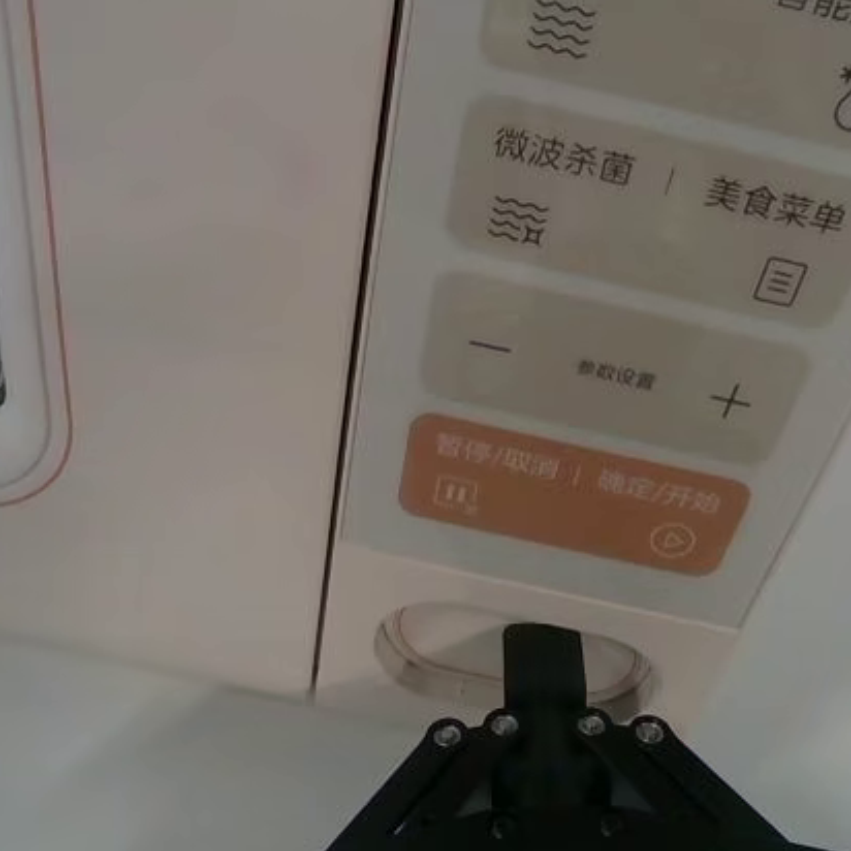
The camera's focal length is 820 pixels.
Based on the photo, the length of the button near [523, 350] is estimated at 58 mm.
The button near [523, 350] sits 126 mm from the camera.
